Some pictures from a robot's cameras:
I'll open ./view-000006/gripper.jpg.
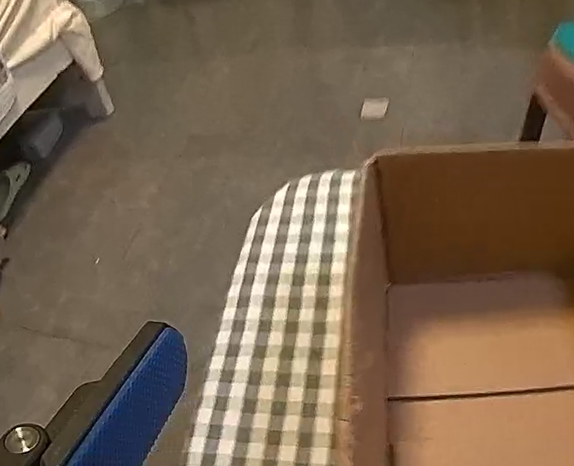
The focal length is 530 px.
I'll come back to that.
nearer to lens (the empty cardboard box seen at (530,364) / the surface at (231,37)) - The empty cardboard box seen at (530,364)
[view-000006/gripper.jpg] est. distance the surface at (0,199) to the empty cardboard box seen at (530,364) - 156 cm
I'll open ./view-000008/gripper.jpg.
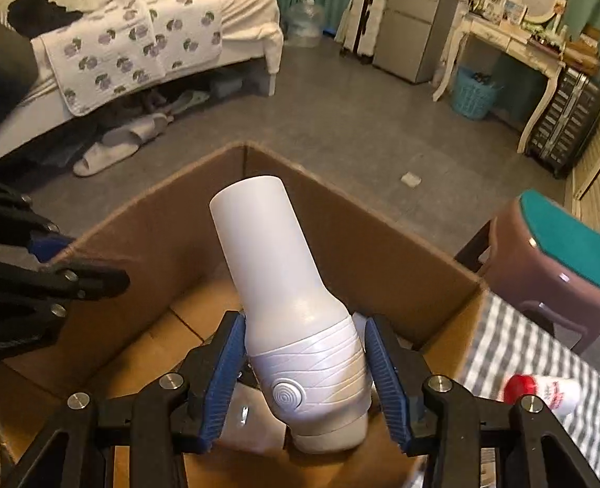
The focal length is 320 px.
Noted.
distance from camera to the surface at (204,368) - 8 cm
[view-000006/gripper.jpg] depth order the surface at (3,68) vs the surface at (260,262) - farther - The surface at (3,68)
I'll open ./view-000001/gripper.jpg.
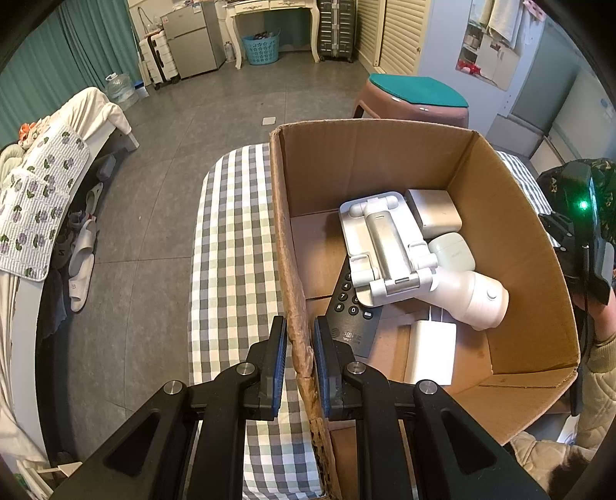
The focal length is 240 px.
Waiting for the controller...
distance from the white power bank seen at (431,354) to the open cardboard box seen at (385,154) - 16 cm
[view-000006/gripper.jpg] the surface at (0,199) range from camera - 144 cm
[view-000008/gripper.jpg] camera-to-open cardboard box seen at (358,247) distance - 20 cm
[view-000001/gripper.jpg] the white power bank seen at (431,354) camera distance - 15 cm
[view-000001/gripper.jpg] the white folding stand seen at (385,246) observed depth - 17 cm
